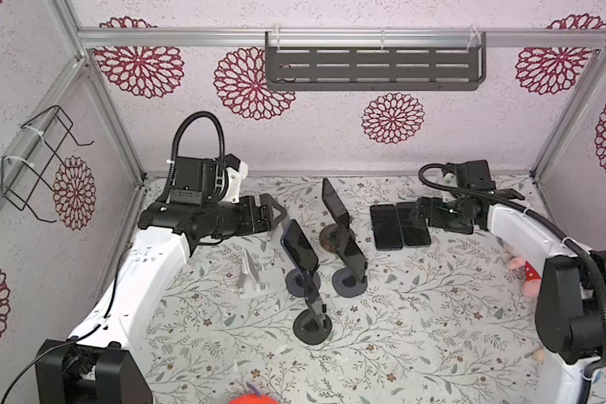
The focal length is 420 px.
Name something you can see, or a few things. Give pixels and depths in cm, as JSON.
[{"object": "teal green phone", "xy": [387, 233], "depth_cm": 110.0}, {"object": "grey stand front", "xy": [310, 326], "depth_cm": 90.3}]
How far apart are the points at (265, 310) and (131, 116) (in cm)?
63.2
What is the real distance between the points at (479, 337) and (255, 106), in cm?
78.1
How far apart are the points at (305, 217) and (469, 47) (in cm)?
56.9
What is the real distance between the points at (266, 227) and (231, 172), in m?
0.119
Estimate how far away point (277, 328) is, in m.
0.939
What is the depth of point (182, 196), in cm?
64.1
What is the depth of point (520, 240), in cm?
64.1
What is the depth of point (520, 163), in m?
1.261
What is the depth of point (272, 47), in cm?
95.2
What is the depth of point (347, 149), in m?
1.230
